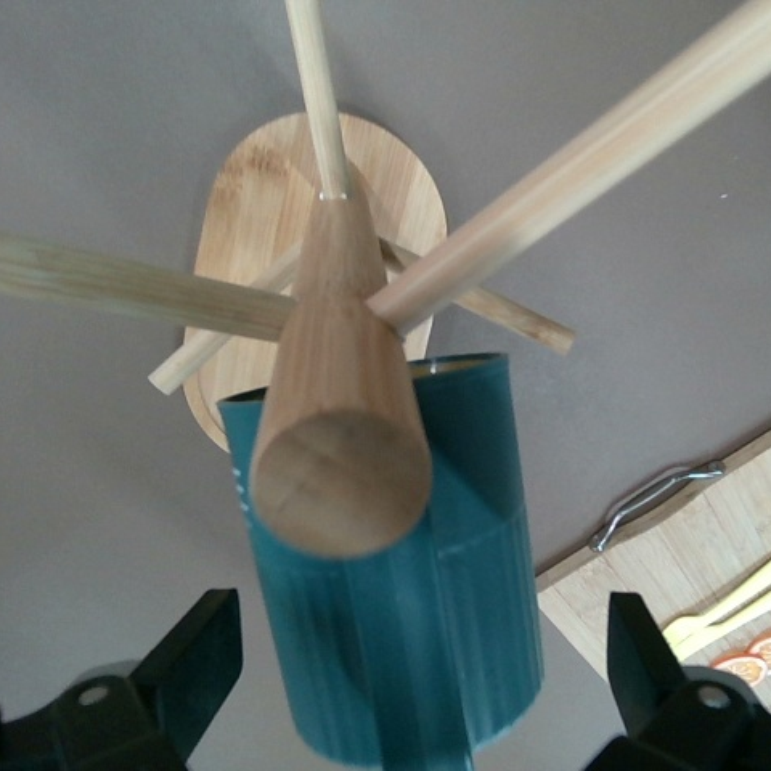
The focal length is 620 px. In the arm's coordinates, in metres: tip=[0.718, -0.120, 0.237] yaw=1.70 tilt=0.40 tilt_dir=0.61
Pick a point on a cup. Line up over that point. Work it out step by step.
Cup: at (402, 643)
Where the gripper would land: (423, 627)
Error right in the picture ≈ -0.008 m
Error up in the picture ≈ 0.027 m (as if seen from straight overhead; perspective puts the point's pixel below the landing spot)
Picture right, in the arm's axes = (cos(yaw), sin(yaw)) = (cos(1.70), sin(1.70)) = (-0.129, 0.992)
Picture up, in the arm's axes = (-sin(yaw), cos(yaw)) = (-0.992, -0.129)
Move = error right * picture right + error up * picture up = -0.008 * (-0.129, 0.992) + 0.027 * (-0.992, -0.129) = (-0.026, -0.011) m
Goal = tip + move = (0.718, -0.120) + (-0.026, -0.011) = (0.692, -0.131) m
Distance to move = sqrt((-0.026)^2 + (-0.011)^2) = 0.028 m
Lined up before moving (within 0.02 m)? 0.028 >= 0.02, so no
